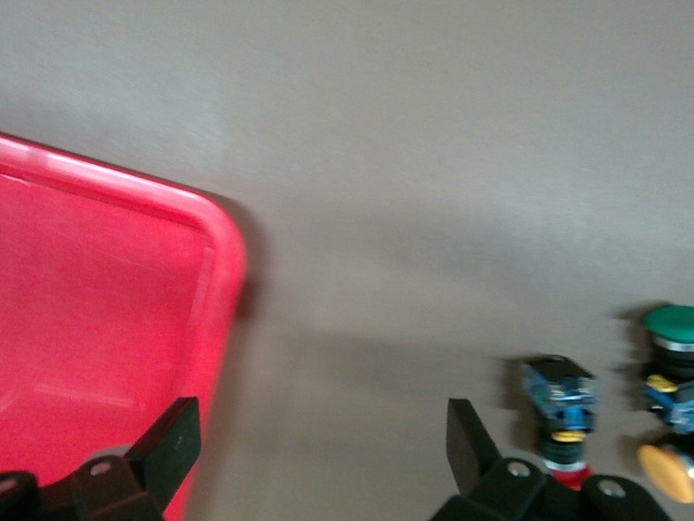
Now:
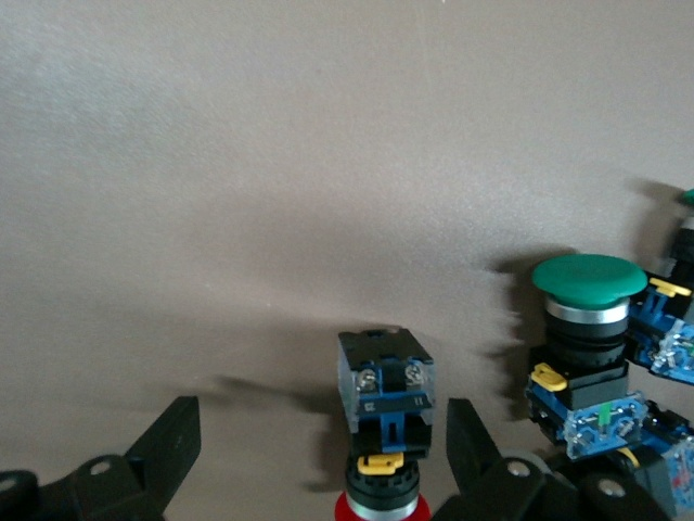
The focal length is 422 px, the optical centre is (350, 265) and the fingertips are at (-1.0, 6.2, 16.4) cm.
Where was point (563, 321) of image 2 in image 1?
[668, 350]
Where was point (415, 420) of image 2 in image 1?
[584, 411]
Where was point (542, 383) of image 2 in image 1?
[655, 387]
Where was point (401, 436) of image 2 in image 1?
[577, 420]
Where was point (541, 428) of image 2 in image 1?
[654, 415]
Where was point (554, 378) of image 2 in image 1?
[664, 384]
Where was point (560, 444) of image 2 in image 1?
[667, 425]
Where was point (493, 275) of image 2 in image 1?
[617, 321]
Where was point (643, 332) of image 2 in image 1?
out of view
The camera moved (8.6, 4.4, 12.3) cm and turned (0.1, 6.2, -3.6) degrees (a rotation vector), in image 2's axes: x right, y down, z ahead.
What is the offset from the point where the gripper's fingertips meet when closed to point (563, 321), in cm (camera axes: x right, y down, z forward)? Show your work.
In image 1: (668, 350)
Lens distortion: small
Without the rotation = (668, 350) rotated by (-0.1, -6.2, 3.6) degrees = (596, 362)
Disparity in y = 362 − 321 = 41 px
Pixels from centre = 362 − 265 = 97 px
Depth = (focal length × move down − pixels from centre × move ahead) / disparity = (422 × 4.4 − 97 × 12.3) / 41 = (1856.8 − 1193.1) / 41 = 663.7 / 41 = 16.2 cm
Right of the camera = (x − centre x) × depth / focal length = (563 − 350) × 16.2 / 422 = 8.2 cm
Down from the camera = (y − centre y) × depth / focal length = (321 − 265) × 16.2 / 422 = 2.1 cm
From the fingertips = (right, down, depth) − fingertips = (8.2, 2.1, 16.2) − (-1.0, 6.2, 16.4) = (9.2, -4.1, -0.2) cm
Between the fingers? no
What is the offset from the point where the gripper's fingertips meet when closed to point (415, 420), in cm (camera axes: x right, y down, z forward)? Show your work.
In image 1: (584, 411)
Lens distortion: small
Without the rotation = (584, 411) rotated by (-0.1, -6.2, 3.6) degrees = (519, 417)
Disparity in x = 519 − 415 = 104 px
Pixels from centre = 519 − 350 = 169 px
Depth = (focal length × move right − pixels from centre × move ahead) / disparity = (422 × 8.6 − 169 × 12.3) / 104 = (3629.2 − 2078.7) / 104 = 1550.5 / 104 = 14.9 cm
Right of the camera = (x − centre x) × depth / focal length = (415 − 350) × 14.9 / 422 = 2.3 cm
Down from the camera = (y − centre y) × depth / focal length = (420 − 265) × 14.9 / 422 = 5.5 cm
From the fingertips = (right, down, depth) − fingertips = (2.3, 5.5, 14.9) − (-1.0, 6.2, 16.4) = (3.3, -0.7, -1.5) cm
Between the fingers? maybe
